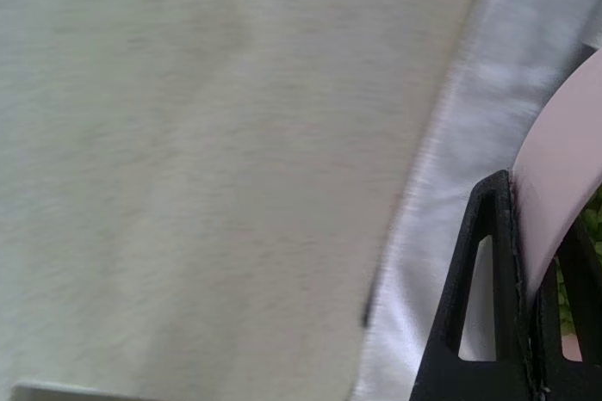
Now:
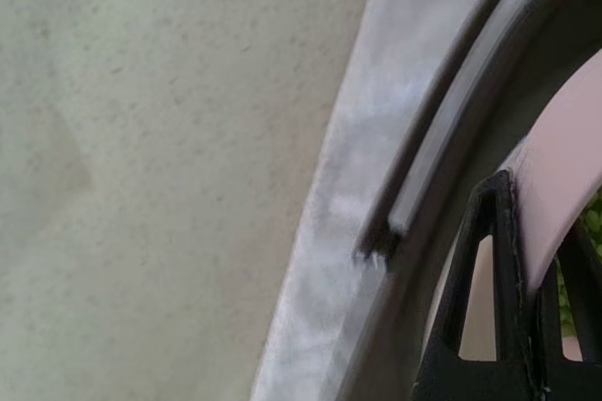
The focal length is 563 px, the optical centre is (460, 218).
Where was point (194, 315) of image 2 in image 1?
[338, 162]
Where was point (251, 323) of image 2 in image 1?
[388, 170]
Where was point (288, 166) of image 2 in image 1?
[430, 25]
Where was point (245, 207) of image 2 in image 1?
[389, 63]
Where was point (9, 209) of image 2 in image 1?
[173, 55]
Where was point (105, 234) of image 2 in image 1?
[261, 83]
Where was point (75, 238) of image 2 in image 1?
[233, 87]
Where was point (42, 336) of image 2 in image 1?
[203, 178]
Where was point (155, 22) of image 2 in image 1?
out of view
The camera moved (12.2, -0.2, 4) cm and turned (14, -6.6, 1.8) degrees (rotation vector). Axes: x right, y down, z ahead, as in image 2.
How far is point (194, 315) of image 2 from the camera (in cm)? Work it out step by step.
Same point in image 1: (338, 162)
Lens distortion: small
Corrected for the turn = (338, 162) rotated by (-14, 6.6, -1.8) degrees = (405, 303)
Parallax in x = 405 - 194 = 211 px
Pixels from centre = 405 - 460 = -55 px
Depth = (focal length * move right - pixels from centre * move ahead) / parallax = (563 * 12.2 - (-55) * 4) / 211 = (6868.6 - (-220)) / 211 = 7088.6 / 211 = 33.6 cm
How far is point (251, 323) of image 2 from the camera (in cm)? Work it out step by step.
Same point in image 1: (388, 170)
Lens distortion: small
Corrected for the turn = (388, 170) rotated by (-14, 6.6, -1.8) degrees = (454, 310)
Parallax in x = 454 - 251 = 203 px
Pixels from centre = 454 - 460 = -6 px
Depth = (focal length * move right - pixels from centre * move ahead) / parallax = (563 * 12.2 - (-6) * 4) / 203 = (6868.6 - (-24)) / 203 = 6892.6 / 203 = 34.0 cm
